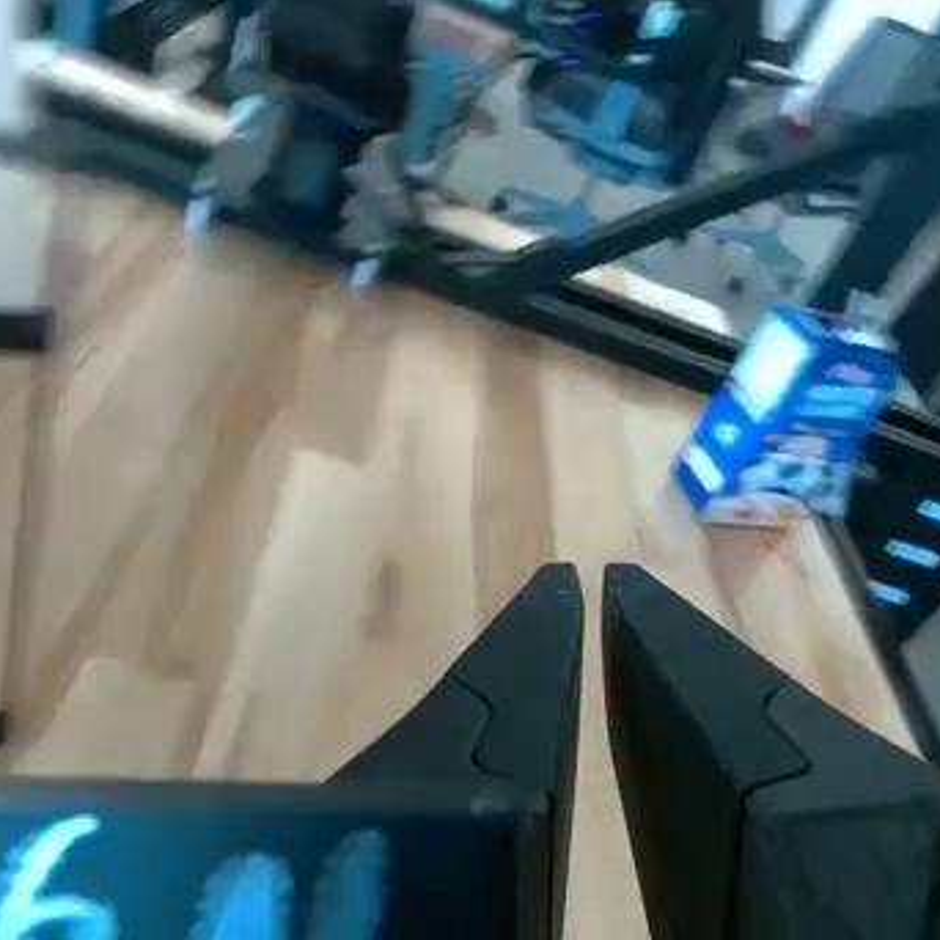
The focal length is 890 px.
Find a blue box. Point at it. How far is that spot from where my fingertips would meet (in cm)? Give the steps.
Where the fingertips would meet: pixel (603, 609), depth ≈ 11.0 cm
Blue box: pixel (773, 449), depth ≈ 48.1 cm
Forward = object depth − fingertip depth = 48.1 − 11.0 = 37.1 cm
Right of the fingertips ≈ 12.7 cm
Down from the fingertips ≈ -2.1 cm
Total distance = √(forward² + right² + down²) = √(37.1² + 12.7² + (-2.1)²) = 39.3 cm
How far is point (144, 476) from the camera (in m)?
0.363
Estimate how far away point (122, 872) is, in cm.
3.5
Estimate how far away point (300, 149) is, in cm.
54.5
